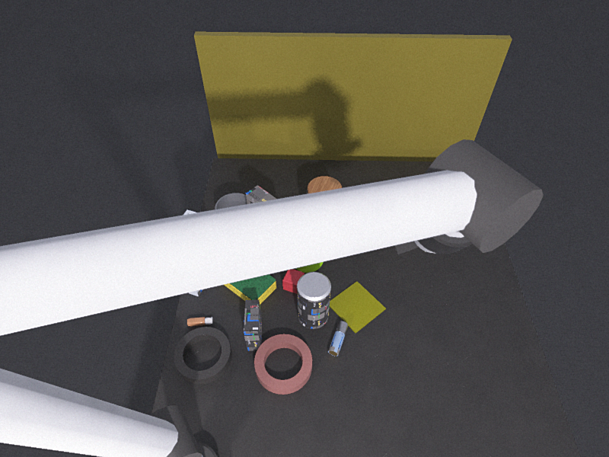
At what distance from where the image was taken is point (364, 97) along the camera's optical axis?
120.3 centimetres

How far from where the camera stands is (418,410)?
0.804 m

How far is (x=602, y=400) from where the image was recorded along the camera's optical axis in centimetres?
167.1

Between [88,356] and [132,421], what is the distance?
59.65 inches

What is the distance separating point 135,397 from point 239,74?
1.281m

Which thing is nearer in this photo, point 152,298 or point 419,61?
point 152,298

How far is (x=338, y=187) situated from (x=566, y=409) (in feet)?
4.488

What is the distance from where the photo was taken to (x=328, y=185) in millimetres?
1016

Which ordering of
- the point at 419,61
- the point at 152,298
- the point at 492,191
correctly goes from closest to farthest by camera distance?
the point at 152,298, the point at 492,191, the point at 419,61

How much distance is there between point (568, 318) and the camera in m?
1.898

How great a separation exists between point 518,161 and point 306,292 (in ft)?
7.302

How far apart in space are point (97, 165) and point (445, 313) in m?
2.290

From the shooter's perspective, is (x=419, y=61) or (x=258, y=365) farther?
(x=419, y=61)

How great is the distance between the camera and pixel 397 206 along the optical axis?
312mm

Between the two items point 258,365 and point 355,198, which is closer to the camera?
point 355,198

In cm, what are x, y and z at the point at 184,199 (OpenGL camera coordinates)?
(-65.7, 15.6, -236.7)

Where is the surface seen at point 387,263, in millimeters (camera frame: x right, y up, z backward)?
(196, -82, -1024)

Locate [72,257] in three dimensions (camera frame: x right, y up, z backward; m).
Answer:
(-0.131, -0.017, -0.244)

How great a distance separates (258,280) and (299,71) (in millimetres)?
574

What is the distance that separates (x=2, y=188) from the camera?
242.3 cm

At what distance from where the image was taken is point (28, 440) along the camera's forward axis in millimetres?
361

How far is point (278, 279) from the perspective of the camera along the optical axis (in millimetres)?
993

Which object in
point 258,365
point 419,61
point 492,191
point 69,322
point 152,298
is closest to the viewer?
point 152,298
